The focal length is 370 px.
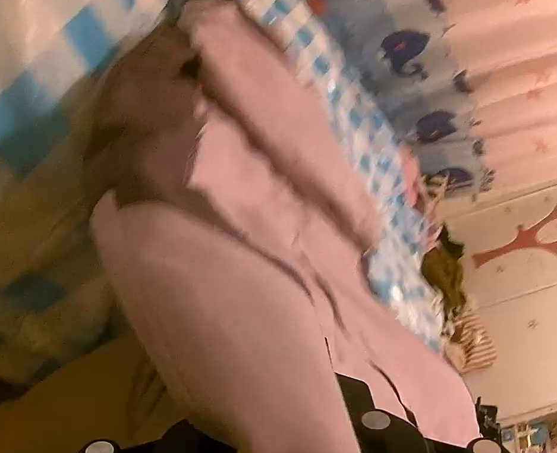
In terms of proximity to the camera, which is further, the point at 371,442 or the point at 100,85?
the point at 100,85

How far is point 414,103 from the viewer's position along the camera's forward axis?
1.45 m

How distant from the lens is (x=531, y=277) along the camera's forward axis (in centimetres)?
166.4

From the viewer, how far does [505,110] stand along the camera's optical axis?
142.7cm

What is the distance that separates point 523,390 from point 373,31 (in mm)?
1770

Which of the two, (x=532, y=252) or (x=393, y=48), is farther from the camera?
(x=532, y=252)

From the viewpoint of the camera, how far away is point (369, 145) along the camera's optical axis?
118.5 cm

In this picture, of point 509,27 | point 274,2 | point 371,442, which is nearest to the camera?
point 371,442

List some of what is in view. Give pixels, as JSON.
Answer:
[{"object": "pink padded jacket", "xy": [267, 285]}]

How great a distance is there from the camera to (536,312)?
1552 millimetres

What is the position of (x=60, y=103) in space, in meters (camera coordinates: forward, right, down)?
(0.206, -0.146, -0.086)

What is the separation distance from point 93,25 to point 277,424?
309mm

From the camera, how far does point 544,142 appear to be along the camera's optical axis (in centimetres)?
153.2

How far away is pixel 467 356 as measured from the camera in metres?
1.61

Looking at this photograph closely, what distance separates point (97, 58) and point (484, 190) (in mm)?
2105

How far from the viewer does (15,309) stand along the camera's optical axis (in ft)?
0.90

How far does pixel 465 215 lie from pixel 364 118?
49.86 inches

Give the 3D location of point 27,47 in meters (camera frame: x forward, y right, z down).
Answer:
(0.169, -0.156, -0.116)
